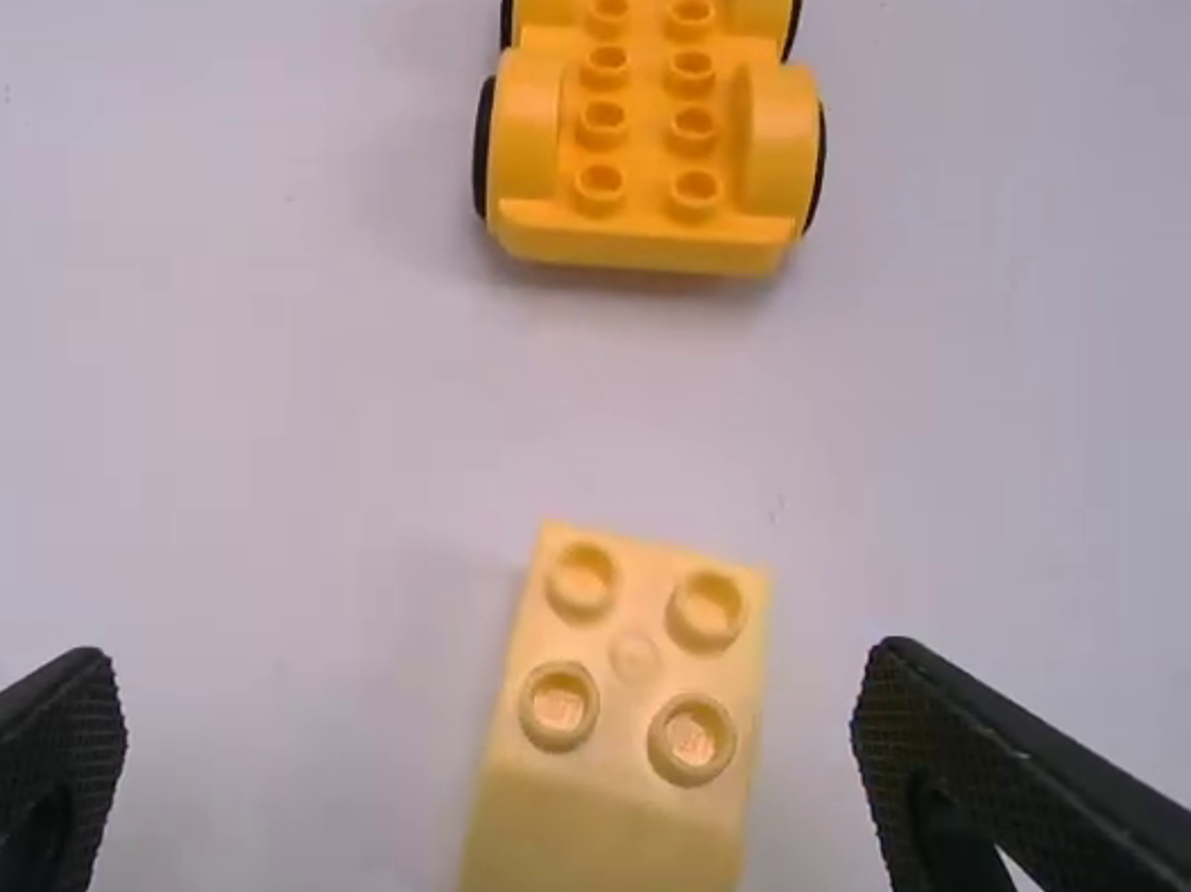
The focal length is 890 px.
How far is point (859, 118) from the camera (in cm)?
19.2
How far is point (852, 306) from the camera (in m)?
0.166
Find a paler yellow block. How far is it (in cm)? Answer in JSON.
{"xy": [619, 759], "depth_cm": 10.2}
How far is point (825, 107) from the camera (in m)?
0.194
